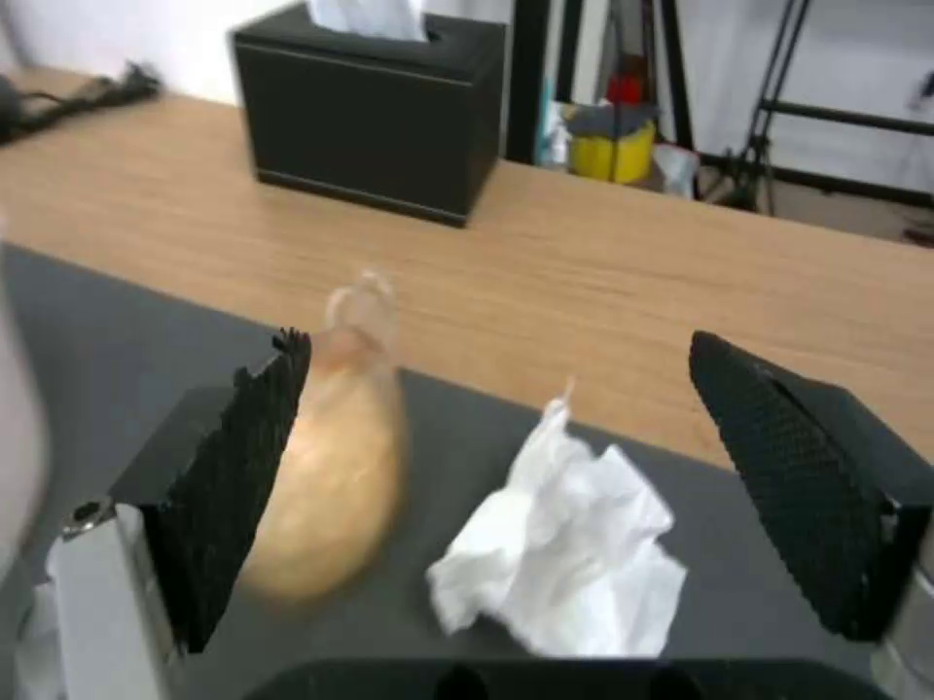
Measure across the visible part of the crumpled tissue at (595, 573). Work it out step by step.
Real size ≈ 8.4 cm
Edge pixels: (488, 496), (669, 627)
Apparent size = sqrt((669 - 488)^2 + (627 - 496)^2) = 223 px
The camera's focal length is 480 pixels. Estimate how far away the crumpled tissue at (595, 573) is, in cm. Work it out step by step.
Distance from the camera = focal length * real size / apparent size = 480 * 8.4 / 223 = 18.1 cm
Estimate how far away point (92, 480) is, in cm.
23.0
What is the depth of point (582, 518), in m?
0.183
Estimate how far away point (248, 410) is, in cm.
9.4
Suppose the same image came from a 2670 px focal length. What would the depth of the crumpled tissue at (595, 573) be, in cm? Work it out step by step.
Distance from the camera = focal length * real size / apparent size = 2670 * 8.4 / 223 = 100.6 cm
